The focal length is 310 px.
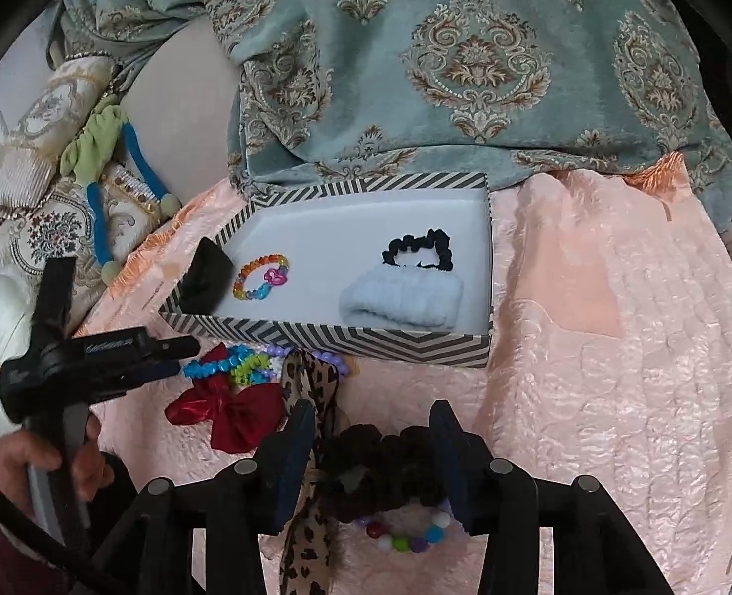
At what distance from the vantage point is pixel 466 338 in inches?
6.62

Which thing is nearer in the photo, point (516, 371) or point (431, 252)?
point (516, 371)

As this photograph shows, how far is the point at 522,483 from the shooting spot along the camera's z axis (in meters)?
0.06

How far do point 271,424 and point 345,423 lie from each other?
0.171 ft

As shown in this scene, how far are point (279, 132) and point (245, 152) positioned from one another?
0.314ft

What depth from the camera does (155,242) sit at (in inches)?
21.13

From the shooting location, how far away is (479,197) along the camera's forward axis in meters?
0.32

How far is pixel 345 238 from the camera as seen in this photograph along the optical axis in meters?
0.34

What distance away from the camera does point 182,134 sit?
1.953 ft

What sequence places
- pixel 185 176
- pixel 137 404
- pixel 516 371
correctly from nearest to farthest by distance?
pixel 516 371 < pixel 137 404 < pixel 185 176

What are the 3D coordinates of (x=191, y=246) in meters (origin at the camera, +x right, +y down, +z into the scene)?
(-0.308, -0.097, 0.474)

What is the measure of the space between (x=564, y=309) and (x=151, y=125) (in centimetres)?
97.5

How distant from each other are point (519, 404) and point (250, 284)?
28.7cm

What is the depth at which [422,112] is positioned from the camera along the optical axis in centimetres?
38.3

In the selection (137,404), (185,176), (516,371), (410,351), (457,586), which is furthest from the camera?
(185,176)

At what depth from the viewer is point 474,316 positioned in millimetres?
215

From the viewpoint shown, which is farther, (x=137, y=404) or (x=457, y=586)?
(x=137, y=404)

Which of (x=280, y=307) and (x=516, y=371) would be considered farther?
(x=280, y=307)

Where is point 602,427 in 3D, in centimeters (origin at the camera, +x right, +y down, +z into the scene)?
(14.6, 7.5, 13.2)

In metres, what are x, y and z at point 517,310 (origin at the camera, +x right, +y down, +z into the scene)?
(0.106, 0.007, 0.195)

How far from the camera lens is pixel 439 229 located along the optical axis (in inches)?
10.87

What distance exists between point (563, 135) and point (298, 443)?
46.4 centimetres

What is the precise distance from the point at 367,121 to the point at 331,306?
33.6 centimetres
